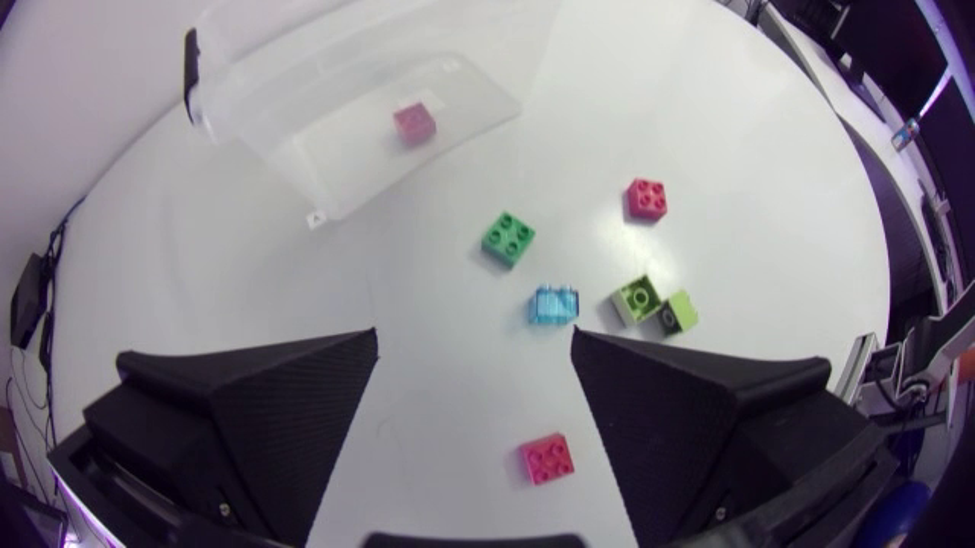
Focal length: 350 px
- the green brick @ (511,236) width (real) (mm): 33
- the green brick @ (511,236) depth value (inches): 11
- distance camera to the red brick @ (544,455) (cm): 21
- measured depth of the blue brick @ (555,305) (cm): 24
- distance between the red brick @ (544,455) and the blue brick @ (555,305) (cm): 11
